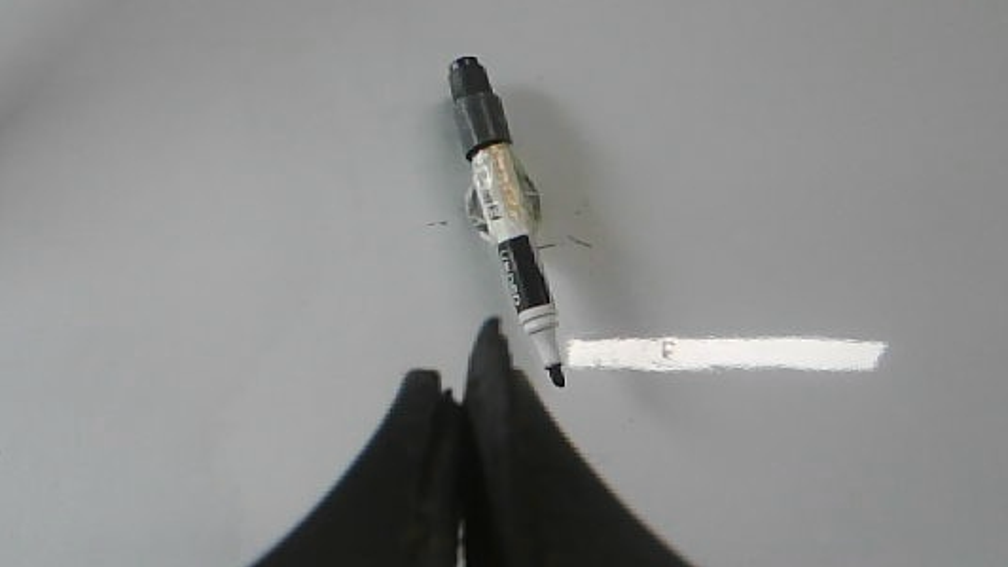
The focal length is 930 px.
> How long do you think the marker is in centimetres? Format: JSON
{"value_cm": 13.5}
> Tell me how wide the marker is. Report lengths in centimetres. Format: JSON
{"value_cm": 1.8}
